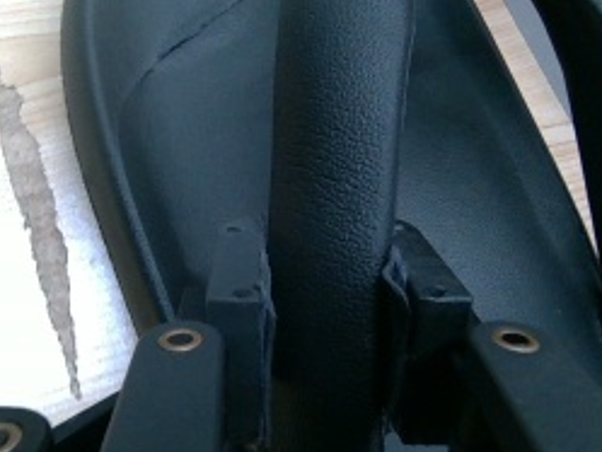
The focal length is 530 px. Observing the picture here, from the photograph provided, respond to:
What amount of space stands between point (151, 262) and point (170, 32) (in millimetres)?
70

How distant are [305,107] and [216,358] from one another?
44 millimetres

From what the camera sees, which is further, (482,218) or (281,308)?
(482,218)

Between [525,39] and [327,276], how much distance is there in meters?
0.16

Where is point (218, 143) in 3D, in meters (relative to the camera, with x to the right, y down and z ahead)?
(-0.022, -0.021, 0.138)

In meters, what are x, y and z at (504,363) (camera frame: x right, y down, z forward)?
(0.027, 0.018, 0.070)

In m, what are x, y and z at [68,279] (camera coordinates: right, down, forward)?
(-0.060, 0.014, 0.130)

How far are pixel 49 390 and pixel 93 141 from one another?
61mm

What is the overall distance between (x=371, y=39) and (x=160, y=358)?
6.0cm

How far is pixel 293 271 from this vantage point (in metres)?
0.09

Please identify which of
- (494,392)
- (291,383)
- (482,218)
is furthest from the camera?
(482,218)

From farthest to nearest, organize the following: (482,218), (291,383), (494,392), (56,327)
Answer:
(482,218)
(56,327)
(291,383)
(494,392)

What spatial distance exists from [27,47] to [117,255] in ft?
0.24

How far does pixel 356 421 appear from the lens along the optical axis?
0.09 m

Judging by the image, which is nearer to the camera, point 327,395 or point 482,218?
point 327,395

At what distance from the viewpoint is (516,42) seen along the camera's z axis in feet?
0.65

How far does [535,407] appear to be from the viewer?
0.204ft

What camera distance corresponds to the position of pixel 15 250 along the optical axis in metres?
0.13

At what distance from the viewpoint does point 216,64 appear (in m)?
0.15

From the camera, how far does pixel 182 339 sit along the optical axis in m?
0.07

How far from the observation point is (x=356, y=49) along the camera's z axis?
0.09m

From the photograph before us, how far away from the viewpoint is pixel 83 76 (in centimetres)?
12.0

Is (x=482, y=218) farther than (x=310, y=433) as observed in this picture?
Yes
